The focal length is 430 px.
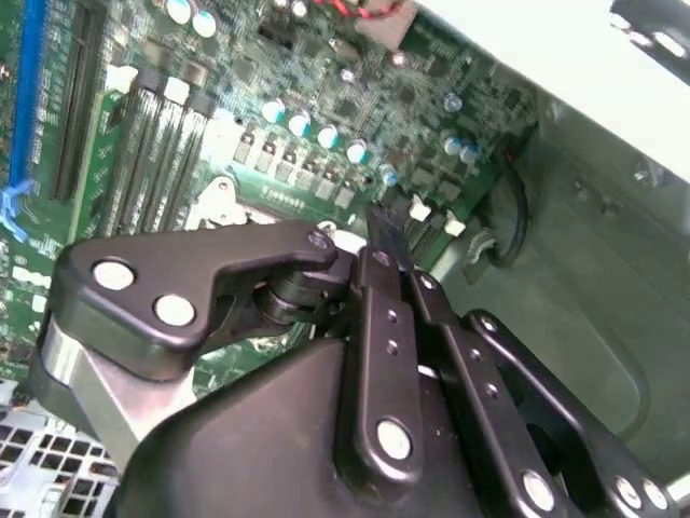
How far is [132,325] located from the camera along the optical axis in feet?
0.211

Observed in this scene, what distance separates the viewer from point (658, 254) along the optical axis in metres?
0.123

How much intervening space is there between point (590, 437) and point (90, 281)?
102 millimetres

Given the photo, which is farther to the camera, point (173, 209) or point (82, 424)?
point (173, 209)

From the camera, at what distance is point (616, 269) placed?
13.6 cm

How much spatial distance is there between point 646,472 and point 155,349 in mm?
101

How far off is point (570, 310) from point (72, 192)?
0.218 m

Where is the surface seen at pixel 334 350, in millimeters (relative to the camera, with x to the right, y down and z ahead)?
(-2, 19, 85)

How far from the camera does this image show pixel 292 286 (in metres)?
0.109

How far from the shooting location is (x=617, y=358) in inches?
5.05

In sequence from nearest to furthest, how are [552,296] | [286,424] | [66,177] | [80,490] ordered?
[286,424]
[552,296]
[66,177]
[80,490]

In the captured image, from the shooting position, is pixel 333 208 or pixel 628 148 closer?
pixel 628 148

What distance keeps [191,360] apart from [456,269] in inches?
7.03

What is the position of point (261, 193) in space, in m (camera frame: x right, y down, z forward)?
(-0.040, -0.031, 0.208)

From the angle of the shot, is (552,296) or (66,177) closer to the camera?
(552,296)

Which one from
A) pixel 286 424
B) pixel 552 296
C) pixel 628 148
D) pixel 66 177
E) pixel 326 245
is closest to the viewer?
pixel 286 424

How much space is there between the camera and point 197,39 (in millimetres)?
169

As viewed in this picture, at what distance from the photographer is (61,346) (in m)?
0.070

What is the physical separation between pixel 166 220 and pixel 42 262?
0.075m

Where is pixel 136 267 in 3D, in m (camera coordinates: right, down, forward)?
(-0.036, 0.002, 0.074)

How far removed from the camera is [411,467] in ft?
0.198

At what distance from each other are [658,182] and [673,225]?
0.037 ft

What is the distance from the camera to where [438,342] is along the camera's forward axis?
0.327 feet
